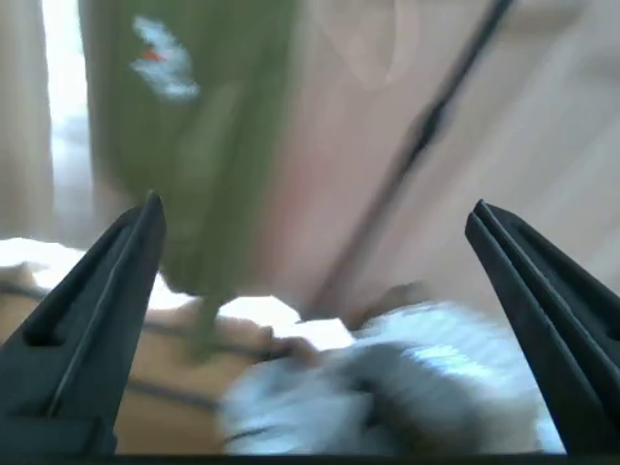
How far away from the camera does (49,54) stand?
2.136 ft

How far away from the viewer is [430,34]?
0.683 m

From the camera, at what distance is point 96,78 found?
655mm

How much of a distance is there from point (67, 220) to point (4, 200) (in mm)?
132

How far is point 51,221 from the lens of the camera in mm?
952

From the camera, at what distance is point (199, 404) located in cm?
92.3

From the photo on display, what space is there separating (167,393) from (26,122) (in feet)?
2.032

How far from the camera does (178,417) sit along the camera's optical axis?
2.930 ft

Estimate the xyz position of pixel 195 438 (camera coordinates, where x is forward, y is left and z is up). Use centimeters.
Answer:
(88.1, 24.3, -44.0)

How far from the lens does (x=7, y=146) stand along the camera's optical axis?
0.770 m

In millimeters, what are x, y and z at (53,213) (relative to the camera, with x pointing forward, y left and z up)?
(933, 590, 43)

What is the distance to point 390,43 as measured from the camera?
2.257ft

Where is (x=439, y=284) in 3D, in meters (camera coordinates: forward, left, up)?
(0.949, -0.288, -0.116)

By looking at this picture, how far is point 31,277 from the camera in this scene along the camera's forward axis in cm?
96.6
